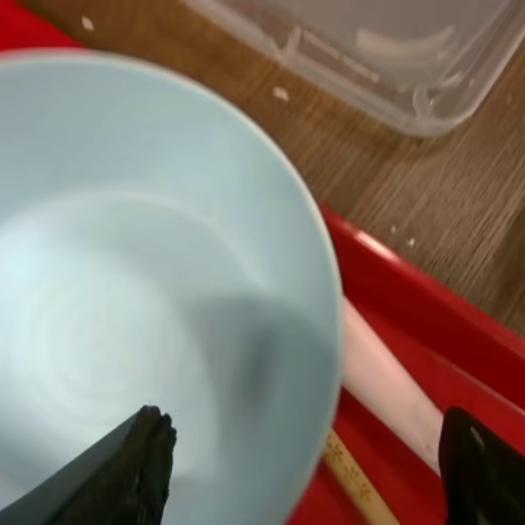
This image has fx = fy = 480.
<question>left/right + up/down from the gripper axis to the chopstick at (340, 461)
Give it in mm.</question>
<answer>Shift 10 mm to the right and 36 mm down.</answer>
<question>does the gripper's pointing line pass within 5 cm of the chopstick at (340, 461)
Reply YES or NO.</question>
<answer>YES</answer>
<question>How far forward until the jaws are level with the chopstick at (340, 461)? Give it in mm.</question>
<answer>Looks like 24 mm.</answer>
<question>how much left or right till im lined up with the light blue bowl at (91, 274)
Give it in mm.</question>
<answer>63 mm to the left, roughly.</answer>
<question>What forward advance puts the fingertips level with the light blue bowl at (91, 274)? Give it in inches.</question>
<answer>It's 2.1 in.</answer>
